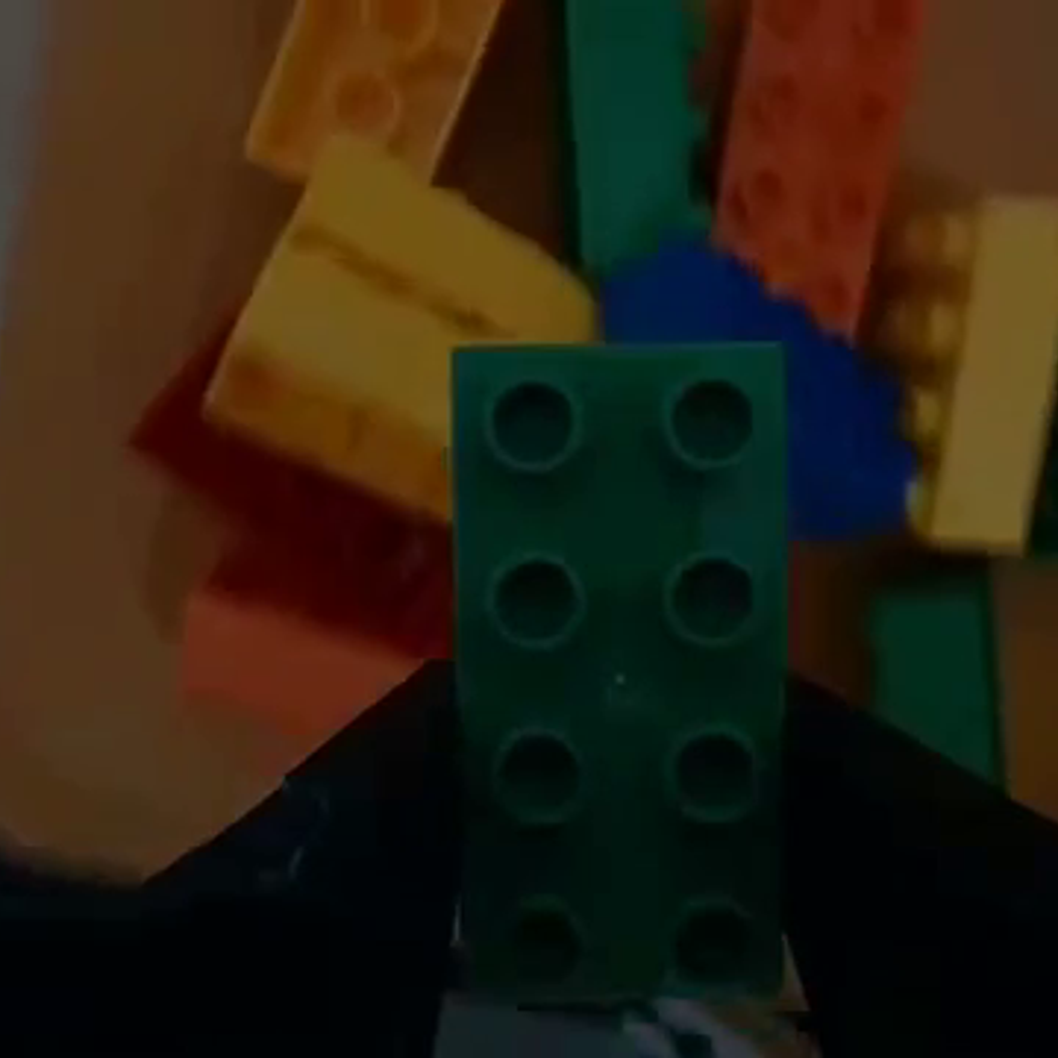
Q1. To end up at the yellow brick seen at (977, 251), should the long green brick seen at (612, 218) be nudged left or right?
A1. right

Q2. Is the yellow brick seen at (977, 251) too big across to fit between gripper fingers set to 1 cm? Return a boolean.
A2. True

